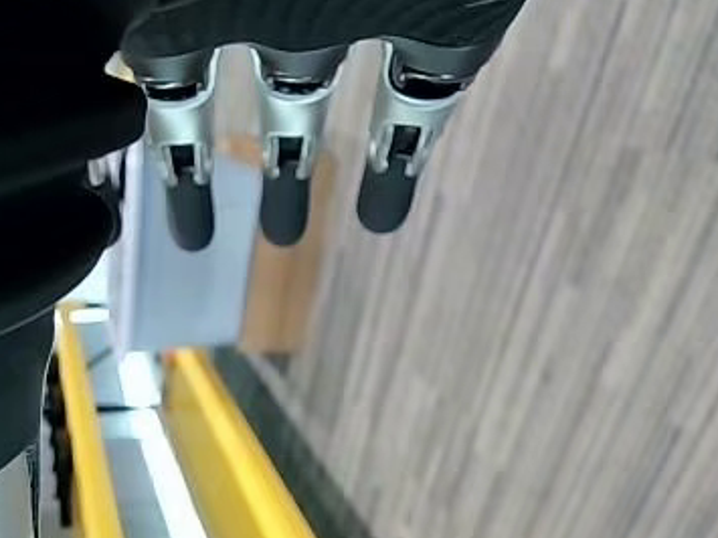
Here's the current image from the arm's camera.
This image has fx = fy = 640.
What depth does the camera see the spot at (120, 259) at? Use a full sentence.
Looking through the camera, the spot at (120, 259) is about 107.5 centimetres away.
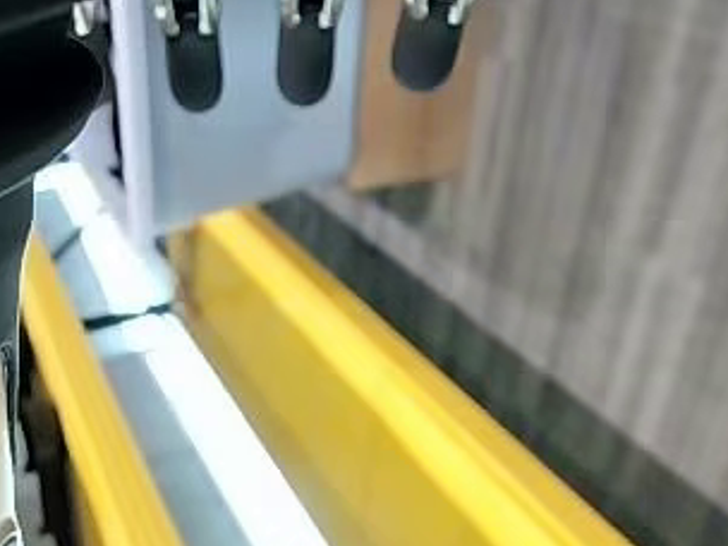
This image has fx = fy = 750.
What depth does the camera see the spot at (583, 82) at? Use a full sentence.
Looking through the camera, the spot at (583, 82) is about 67.2 centimetres away.
